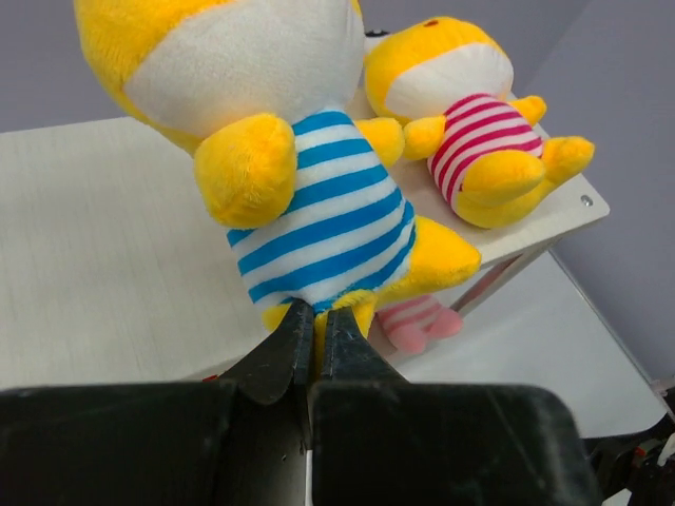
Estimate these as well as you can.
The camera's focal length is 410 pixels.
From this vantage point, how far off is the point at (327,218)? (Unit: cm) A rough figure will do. about 13 cm
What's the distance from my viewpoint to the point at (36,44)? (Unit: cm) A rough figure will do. about 39 cm
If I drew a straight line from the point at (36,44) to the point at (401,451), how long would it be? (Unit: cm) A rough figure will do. about 51 cm
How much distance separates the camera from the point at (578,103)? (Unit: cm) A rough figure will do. about 73 cm
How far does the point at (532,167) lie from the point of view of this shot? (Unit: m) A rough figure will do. about 0.25 m
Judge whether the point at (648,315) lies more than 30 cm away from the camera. yes
